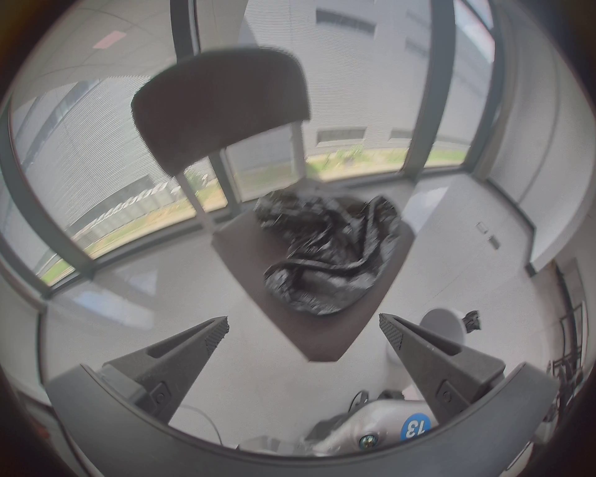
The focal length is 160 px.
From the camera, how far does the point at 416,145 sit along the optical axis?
100.4cm

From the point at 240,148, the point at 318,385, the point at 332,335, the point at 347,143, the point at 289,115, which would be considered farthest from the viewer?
the point at 347,143

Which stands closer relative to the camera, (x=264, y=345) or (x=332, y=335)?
(x=332, y=335)

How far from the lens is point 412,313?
0.610 m

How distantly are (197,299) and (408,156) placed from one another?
179.6 centimetres

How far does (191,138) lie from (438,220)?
146.0cm

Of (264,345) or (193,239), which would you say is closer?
(264,345)

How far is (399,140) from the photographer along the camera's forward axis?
1.073m

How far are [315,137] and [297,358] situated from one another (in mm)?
1121

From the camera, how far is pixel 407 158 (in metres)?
1.143

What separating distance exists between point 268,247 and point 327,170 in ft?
3.124

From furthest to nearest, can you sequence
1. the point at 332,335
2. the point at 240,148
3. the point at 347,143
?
the point at 347,143
the point at 240,148
the point at 332,335

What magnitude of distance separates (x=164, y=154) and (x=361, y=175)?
126.7 centimetres

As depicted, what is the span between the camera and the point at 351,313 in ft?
0.775

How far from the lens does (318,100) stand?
2.273 ft

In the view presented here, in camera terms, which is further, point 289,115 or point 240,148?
point 240,148

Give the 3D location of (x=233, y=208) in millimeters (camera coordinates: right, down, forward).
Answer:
(-343, -168, 837)

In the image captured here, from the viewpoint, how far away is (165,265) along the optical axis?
72.9 centimetres

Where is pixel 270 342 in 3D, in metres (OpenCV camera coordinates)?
(-0.105, 0.407, 0.567)

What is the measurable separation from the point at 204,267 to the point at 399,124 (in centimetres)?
164.0

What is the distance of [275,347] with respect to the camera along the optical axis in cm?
55.6

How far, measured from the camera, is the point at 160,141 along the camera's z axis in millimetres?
191

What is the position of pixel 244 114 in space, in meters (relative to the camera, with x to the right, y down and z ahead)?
(-0.107, -0.254, 0.270)
